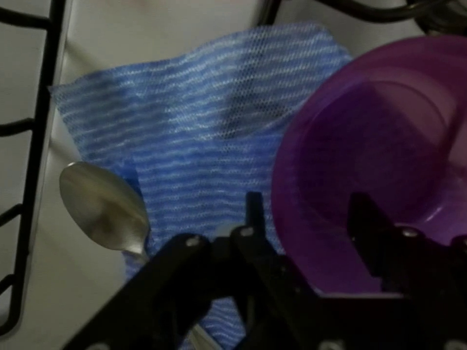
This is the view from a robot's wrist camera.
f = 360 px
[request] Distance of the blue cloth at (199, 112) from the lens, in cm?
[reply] Approx. 19.7 centimetres
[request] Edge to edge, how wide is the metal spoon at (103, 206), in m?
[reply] Approx. 0.040 metres
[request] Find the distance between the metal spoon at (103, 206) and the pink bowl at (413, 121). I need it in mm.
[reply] Approx. 174 millimetres
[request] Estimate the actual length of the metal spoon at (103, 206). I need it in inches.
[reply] Approx. 2.6 inches
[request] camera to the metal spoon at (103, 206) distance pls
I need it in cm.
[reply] Approx. 21.2 centimetres
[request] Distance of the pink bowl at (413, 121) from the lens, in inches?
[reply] Approx. 6.7 inches
